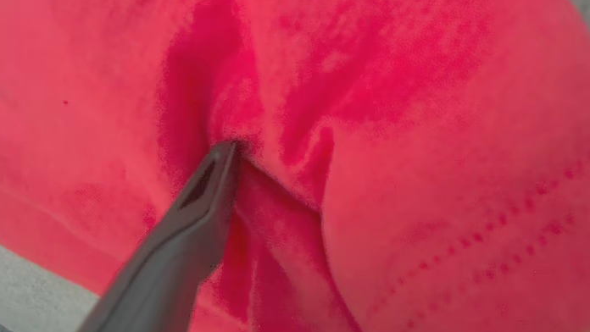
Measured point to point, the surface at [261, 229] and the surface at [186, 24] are 55 mm apart.
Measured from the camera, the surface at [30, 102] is 147 mm away.
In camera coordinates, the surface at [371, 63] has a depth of 85 mm.
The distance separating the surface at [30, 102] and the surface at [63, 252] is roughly 58 mm.
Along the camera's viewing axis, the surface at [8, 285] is 196 mm out.
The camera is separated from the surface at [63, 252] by 165 mm.
